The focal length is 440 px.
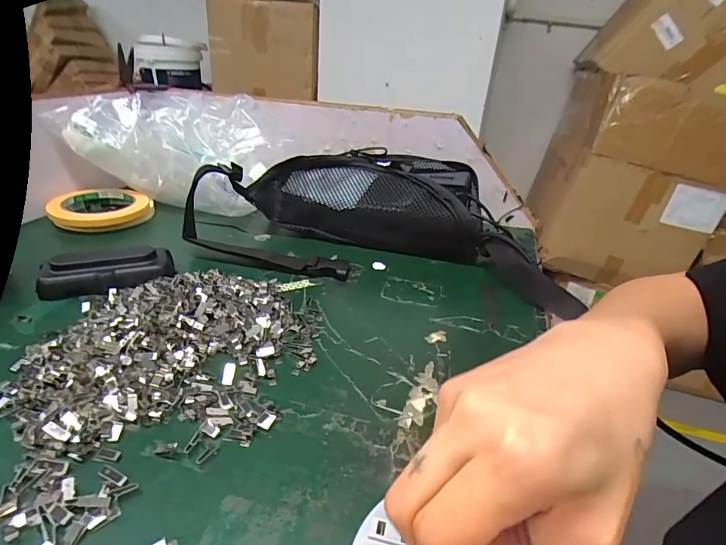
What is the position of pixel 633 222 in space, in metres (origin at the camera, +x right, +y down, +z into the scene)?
(0.757, -0.140, 1.219)

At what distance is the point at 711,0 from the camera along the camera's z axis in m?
1.114

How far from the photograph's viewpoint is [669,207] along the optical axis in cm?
119.8

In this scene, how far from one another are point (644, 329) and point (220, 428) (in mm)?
230

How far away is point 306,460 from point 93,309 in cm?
22.2

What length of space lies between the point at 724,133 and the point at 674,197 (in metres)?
0.192

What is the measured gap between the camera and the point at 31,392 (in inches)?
10.58

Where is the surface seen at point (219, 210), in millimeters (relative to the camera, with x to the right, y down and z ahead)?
(-183, -80, 557)

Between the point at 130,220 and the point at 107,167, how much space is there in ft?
0.281

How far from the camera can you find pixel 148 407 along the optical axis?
26.8 centimetres

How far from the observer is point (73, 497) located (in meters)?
0.213

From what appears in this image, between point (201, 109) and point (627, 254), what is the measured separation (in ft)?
3.979

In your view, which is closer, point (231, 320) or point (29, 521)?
point (29, 521)

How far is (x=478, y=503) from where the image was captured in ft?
0.445

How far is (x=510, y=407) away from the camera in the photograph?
5.70 inches

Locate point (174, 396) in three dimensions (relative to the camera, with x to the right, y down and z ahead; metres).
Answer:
(-0.119, 0.079, 0.276)

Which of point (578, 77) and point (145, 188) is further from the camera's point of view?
point (578, 77)

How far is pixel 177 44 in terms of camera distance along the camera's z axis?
1.485 metres

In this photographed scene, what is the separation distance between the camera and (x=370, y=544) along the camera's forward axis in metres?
0.186

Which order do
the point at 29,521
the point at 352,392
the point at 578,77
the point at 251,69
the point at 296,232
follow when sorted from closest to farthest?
the point at 29,521
the point at 352,392
the point at 296,232
the point at 251,69
the point at 578,77

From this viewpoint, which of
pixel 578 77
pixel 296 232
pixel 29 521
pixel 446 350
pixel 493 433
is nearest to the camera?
pixel 493 433

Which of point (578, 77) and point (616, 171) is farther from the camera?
point (578, 77)

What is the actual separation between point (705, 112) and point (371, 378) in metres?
1.323
